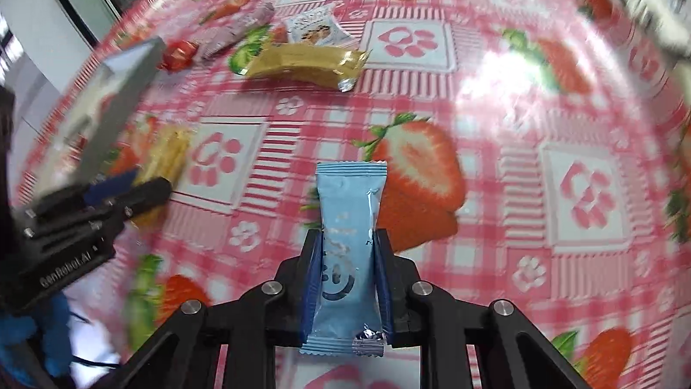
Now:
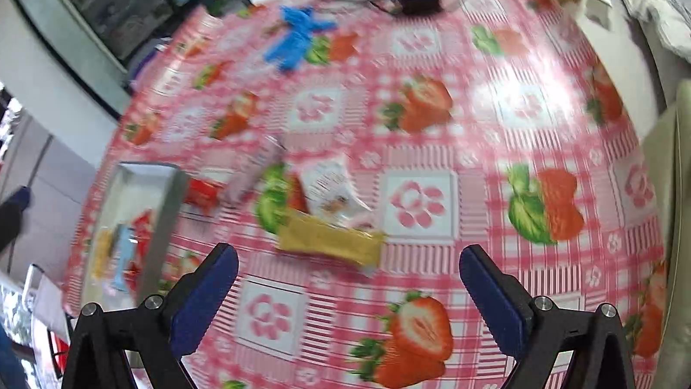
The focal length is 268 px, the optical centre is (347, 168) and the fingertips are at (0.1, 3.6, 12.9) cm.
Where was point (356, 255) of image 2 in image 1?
[336, 65]
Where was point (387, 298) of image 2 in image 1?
[369, 121]
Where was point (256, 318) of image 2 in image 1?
[198, 162]
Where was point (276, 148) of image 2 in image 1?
[264, 10]
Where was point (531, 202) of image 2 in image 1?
[532, 55]
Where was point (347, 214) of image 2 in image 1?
[329, 42]
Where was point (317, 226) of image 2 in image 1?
[293, 47]
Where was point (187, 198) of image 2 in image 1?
[161, 62]
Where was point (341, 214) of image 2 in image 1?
[322, 42]
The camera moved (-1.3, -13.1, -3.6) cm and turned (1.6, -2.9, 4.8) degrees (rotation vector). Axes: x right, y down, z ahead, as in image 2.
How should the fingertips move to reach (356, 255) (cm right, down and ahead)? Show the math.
In image 1: (336, 65)
Lens distortion: small
Corrected for the turn = (336, 65) rotated by (-1.6, 2.9, -4.8) degrees = (341, 74)
Parallax in y = 74 - 255 = -181 px
Pixels from centre = 74 - 168 = -94 px
Depth = (focal length · move down - pixels from centre · move ahead) / parallax = (268 · (-13.1) - (-94) · (-3.6)) / (-181) = (-3510.8 - 338.4) / (-181) = -3849.2 / (-181) = 21.3 cm
Right of the camera ≈ 0.8 cm
Down from the camera ≈ 7.1 cm
Offset = (right, down, depth) - fingertips = (0.8, 7.1, 21.3) - (0.1, 3.6, 12.9) = (0.7, 3.5, 8.4) cm
Is that point where the fingertips would close? no
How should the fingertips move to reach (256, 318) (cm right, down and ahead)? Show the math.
In image 1: (198, 162)
Lens distortion: too large to triangulate
Estimated depth ≈ 21.2 cm
Right of the camera ≈ -8.5 cm
Down from the camera ≈ 14.0 cm
Offset = (right, down, depth) - fingertips = (-8.5, 14.0, 21.2) - (0.1, 3.6, 12.9) = (-8.6, 10.4, 8.3) cm
Is that point where the fingertips would close? no
